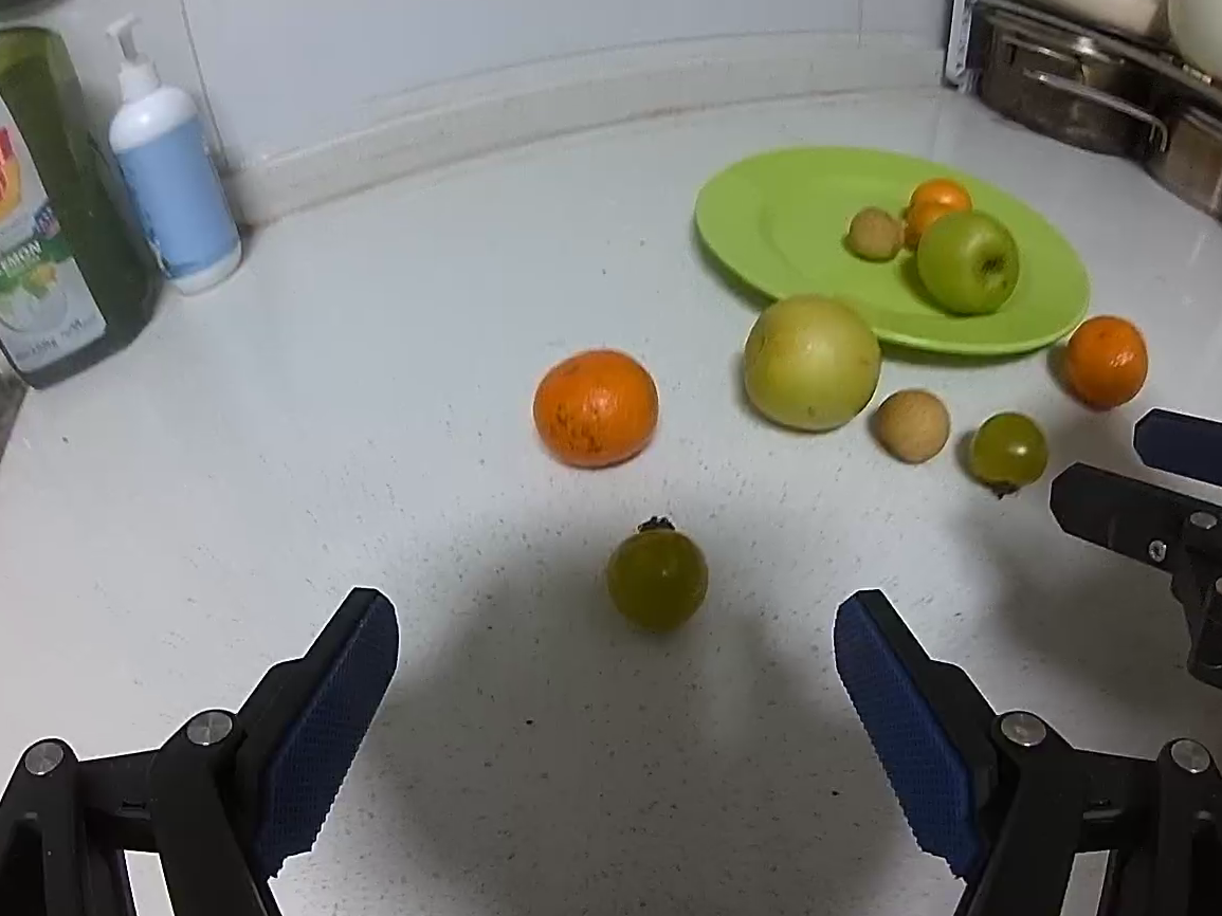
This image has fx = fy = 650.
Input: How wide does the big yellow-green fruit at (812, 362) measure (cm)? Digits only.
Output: 4.9
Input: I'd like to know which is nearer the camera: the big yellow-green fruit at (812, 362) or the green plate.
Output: big yellow-green fruit
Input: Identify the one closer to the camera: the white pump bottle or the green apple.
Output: green apple
